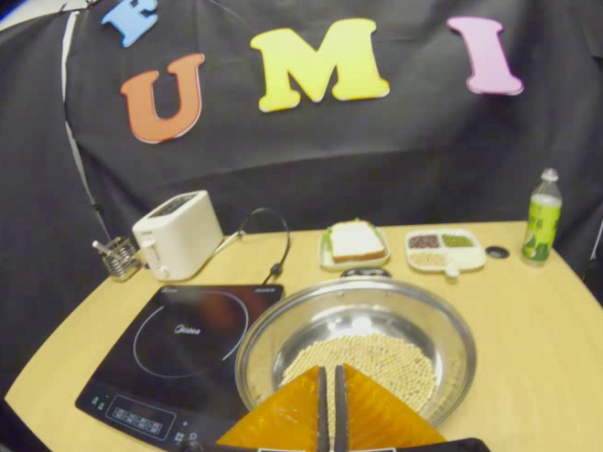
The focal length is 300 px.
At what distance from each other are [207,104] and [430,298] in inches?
31.86

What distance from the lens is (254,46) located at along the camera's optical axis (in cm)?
70.1

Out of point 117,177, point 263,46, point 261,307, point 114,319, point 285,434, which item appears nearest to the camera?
point 285,434

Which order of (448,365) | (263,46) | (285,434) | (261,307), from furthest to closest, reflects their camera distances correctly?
(263,46) → (261,307) → (448,365) → (285,434)

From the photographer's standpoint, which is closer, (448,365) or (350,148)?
(448,365)

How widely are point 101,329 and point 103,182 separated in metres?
0.610

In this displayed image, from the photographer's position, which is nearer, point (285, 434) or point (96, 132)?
point (285, 434)

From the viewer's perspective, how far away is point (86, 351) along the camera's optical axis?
1.416ft

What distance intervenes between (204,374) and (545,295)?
569mm

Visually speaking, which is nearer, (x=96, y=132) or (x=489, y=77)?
(x=489, y=77)

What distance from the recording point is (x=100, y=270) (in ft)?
2.799

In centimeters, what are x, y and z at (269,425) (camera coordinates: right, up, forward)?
(-1.3, -8.0, 8.2)

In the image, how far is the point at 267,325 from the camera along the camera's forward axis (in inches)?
14.97

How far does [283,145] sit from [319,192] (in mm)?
196

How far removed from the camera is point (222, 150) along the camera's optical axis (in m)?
0.843

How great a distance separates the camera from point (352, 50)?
0.684 metres

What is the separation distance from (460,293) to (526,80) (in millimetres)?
725

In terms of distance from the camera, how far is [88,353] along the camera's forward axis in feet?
1.396

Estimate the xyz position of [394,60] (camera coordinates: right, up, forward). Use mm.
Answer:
(241, 528, 668)

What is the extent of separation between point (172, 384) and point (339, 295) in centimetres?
27.9

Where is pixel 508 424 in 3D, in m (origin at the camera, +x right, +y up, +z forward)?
(0.236, -0.254, 0.200)

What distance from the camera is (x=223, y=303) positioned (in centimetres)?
47.0

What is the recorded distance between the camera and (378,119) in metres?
0.756
